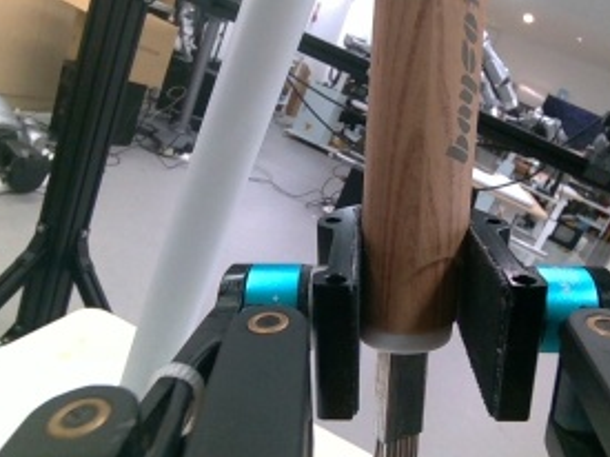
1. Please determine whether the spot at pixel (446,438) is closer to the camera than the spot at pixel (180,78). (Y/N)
Y.
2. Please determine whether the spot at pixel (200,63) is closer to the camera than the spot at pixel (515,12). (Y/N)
Y.
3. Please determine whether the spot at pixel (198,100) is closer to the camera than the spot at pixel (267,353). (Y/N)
N.
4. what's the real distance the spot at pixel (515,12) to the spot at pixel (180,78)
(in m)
Around 3.92 metres.
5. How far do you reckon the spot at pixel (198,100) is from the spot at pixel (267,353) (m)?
Around 3.48 metres.
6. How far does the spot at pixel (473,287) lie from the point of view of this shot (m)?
Around 0.09 metres.
